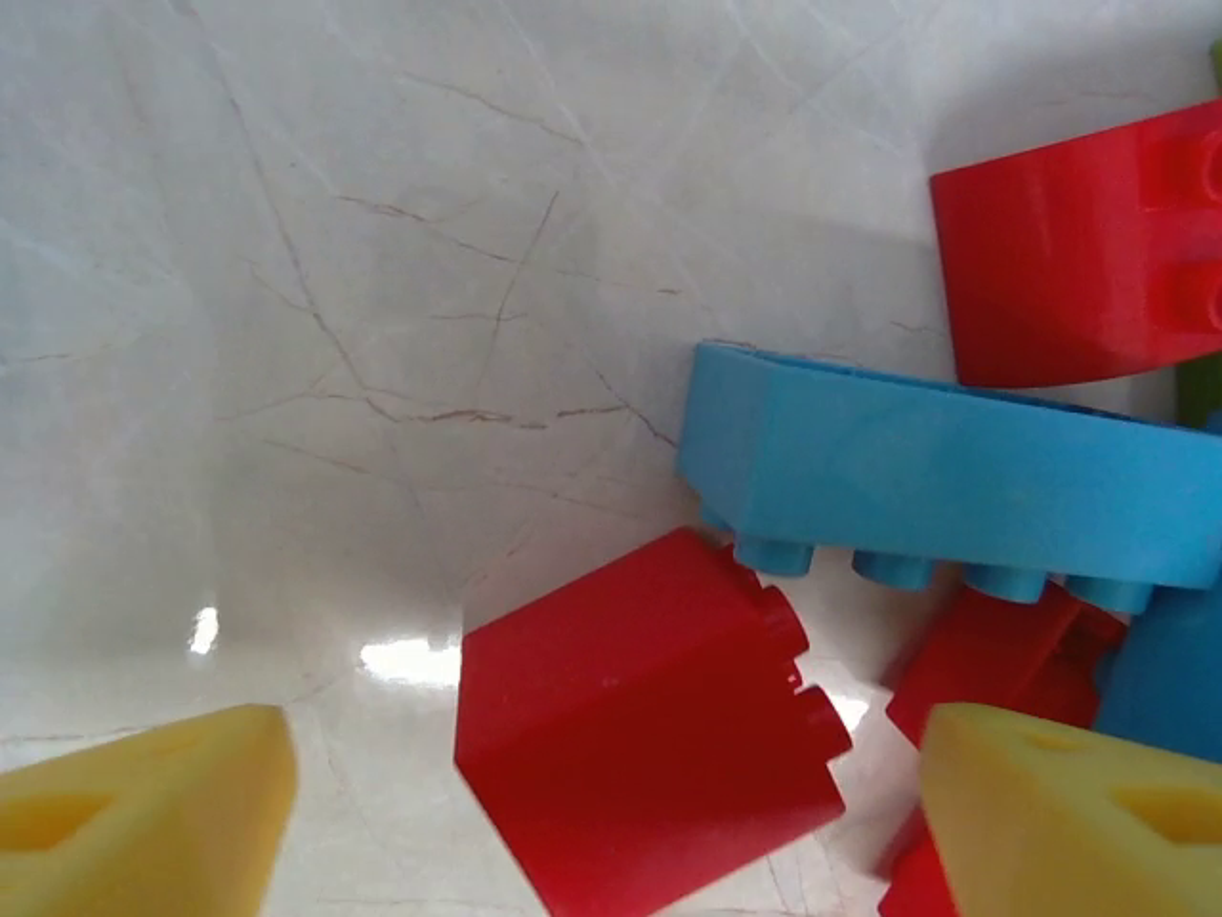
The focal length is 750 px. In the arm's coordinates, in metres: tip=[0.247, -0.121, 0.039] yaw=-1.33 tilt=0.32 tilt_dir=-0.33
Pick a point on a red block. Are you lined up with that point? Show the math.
Red block: at (642, 746)
Where the gripper would land: (606, 744)
Gap right in the image ≈ 0.003 m
Gap up in the image ≈ 0.004 m
Image right, in the arm's axes = (cos(yaw), sin(yaw)) = (cos(-1.33), sin(-1.33)) = (0.238, -0.971)
Image up, in the arm's axes = (-sin(yaw), cos(yaw)) = (0.971, 0.238)
Move = gap right * image right + gap up * image up = 0.003 * (0.238, -0.971) + 0.004 * (0.971, 0.238) = (0.005, -0.002) m
Target = tip + move = (0.247, -0.121) + (0.005, -0.002) = (0.252, -0.123) m
Length of the move = sqrt(0.005^2 + (-0.002)^2) = 0.005 m
Lined up (within 0.02 m)? 0.005 < 0.02, so yes
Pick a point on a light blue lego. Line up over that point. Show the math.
Light blue lego: at (804, 453)
Where the gripper would land: (606, 744)
Gap right in the image ≈ 0.021 m
Gap up in the image ≈ 0.038 m
Image right, in the arm's axes = (cos(yaw), sin(yaw)) = (cos(-1.33), sin(-1.33)) = (0.238, -0.971)
Image up, in the arm's axes = (-sin(yaw), cos(yaw)) = (0.971, 0.238)
Move = gap right * image right + gap up * image up = 0.021 * (0.238, -0.971) + 0.038 * (0.971, 0.238) = (0.042, -0.011) m
Target = tip + move = (0.247, -0.121) + (0.042, -0.011) = (0.289, -0.132) m
Length of the move = sqrt(0.042^2 + (-0.011)^2) = 0.043 m
Lined up before moving (within 0.02 m)? 0.043 >= 0.02, so no
